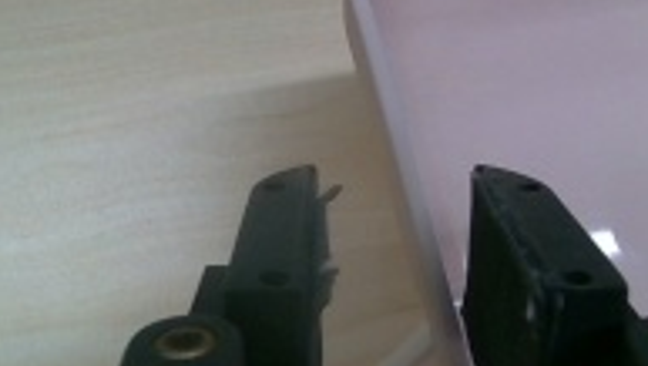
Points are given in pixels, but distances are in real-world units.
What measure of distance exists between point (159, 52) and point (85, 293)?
7.2cm

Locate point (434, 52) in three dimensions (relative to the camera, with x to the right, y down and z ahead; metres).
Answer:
(0.025, -0.029, 0.163)

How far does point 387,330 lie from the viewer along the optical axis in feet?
0.706

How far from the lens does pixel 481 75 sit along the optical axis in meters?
0.163

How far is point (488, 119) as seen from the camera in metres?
0.162

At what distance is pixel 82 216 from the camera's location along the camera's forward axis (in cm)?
20.2

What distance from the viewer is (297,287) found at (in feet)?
0.256

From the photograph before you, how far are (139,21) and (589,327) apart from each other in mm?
171

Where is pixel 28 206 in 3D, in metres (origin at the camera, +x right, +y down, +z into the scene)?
(-0.081, 0.006, 0.199)

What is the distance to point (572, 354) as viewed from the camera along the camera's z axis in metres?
0.076

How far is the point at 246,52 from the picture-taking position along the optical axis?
8.56 inches

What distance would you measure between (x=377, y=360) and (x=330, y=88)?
0.082 metres

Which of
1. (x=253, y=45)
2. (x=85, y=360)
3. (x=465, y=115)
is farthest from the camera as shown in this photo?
(x=253, y=45)

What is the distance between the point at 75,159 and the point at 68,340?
50 millimetres

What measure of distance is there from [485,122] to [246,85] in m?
0.081

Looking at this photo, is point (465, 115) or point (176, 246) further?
point (176, 246)

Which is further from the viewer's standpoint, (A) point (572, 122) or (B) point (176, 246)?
(B) point (176, 246)

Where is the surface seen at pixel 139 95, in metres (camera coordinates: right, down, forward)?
(-0.053, -0.025, 0.209)

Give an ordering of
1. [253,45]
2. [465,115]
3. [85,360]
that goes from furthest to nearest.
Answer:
1. [253,45]
2. [85,360]
3. [465,115]

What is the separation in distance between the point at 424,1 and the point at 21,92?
0.376ft

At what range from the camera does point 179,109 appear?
21.1cm

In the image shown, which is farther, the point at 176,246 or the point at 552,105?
the point at 176,246

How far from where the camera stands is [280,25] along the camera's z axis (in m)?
0.221
